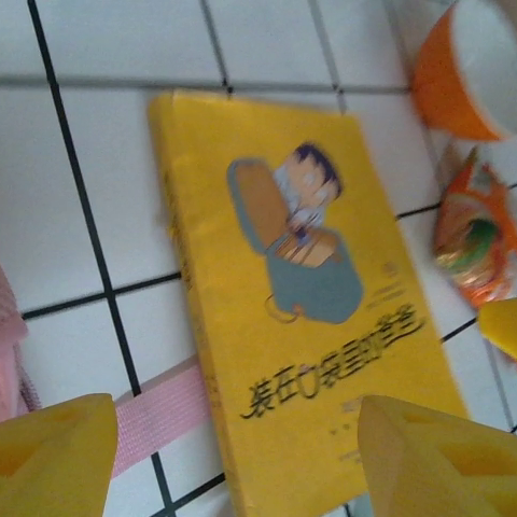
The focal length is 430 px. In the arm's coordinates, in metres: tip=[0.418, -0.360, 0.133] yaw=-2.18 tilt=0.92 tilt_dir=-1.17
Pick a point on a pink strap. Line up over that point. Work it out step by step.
Pink strap: at (162, 415)
Spot straight below the gripper: (90, 399)
Offset right in the picture ≈ 0.034 m
Offset up in the picture ≈ -0.008 m
Picture right, in the arm's axes = (cos(yaw), sin(yaw)) = (cos(-2.18), sin(-2.18)) = (-0.572, -0.820)
Picture up, in the arm's axes = (-sin(yaw), cos(yaw)) = (0.820, -0.572)
Move = offset right · picture right + offset up · picture up = 0.034 · (-0.572, -0.820) + (-0.008) · (0.820, -0.572) = (-0.026, -0.023) m
Goal = tip + move = (0.418, -0.360) + (-0.026, -0.023) = (0.392, -0.383) m
Length of the move = √((-0.026)² + (-0.023)²) = 0.035 m
Lined up to begin with (within 0.02 m)? 0.035 ≥ 0.02, so no
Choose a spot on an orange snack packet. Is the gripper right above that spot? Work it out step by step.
Orange snack packet: at (479, 242)
Spot straight below the gripper: (90, 399)
Offset right in the picture ≈ 0.272 m
Offset up in the picture ≈ 0.108 m
Picture right, in the arm's axes = (cos(yaw), sin(yaw)) = (cos(-2.18), sin(-2.18)) = (-0.572, -0.820)
Picture up, in the arm's axes = (-sin(yaw), cos(yaw)) = (0.820, -0.572)
Move = offset right · picture right + offset up · picture up = 0.272 · (-0.572, -0.820) + 0.108 · (0.820, -0.572) = (-0.067, -0.285) m
Goal = tip + move = (0.418, -0.360) + (-0.067, -0.285) = (0.351, -0.645) m
Length of the move = √((-0.067)² + (-0.285)²) = 0.293 m
Lined up (within 0.02 m)? 0.293 ≥ 0.02, so no
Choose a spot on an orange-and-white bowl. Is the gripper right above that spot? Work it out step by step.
Orange-and-white bowl: at (474, 65)
Spot straight below the gripper: (90, 399)
Offset right in the picture ≈ 0.288 m
Offset up in the picture ≈ 0.268 m
Picture right, in the arm's axes = (cos(yaw), sin(yaw)) = (cos(-2.18), sin(-2.18)) = (-0.572, -0.820)
Picture up, in the arm's axes = (-sin(yaw), cos(yaw)) = (0.820, -0.572)
Move = offset right · picture right + offset up · picture up = 0.288 · (-0.572, -0.820) + 0.268 · (0.820, -0.572) = (0.055, -0.389) m
Goal = tip + move = (0.418, -0.360) + (0.055, -0.389) = (0.473, -0.749) m
Length of the move = √(0.055² + (-0.389)²) = 0.393 m
Lined up (within 0.02 m)? 0.393 ≥ 0.02, so no
